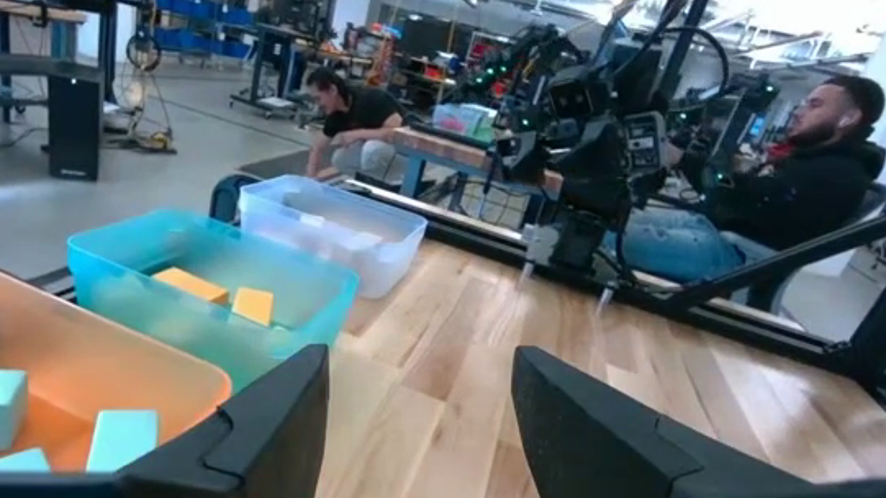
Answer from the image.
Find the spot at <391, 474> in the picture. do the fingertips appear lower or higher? The fingertips are higher in the picture.
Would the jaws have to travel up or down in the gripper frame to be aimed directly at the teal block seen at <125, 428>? In the gripper frame, pointing straight at the teal block seen at <125, 428> requires the gripper to move down.
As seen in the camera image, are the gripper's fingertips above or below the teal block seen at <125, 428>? In the camera image, the gripper's fingertips are above the teal block seen at <125, 428>.
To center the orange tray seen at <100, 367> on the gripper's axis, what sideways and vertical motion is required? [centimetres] The in-plane displacement from the gripper axis to the orange tray seen at <100, 367> amounts to 17.0 cm to the left and 9.3 cm down.
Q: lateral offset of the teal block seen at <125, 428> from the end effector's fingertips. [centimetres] For the fingers to line up with the teal block seen at <125, 428>, the hand should shift 14.0 cm to the left.
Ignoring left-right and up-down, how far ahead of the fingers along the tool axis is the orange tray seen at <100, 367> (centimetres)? In the gripper's forward direction, the gap from the tips to the orange tray seen at <100, 367> measures 16.6 cm.
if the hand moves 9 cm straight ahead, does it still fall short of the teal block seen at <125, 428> yep
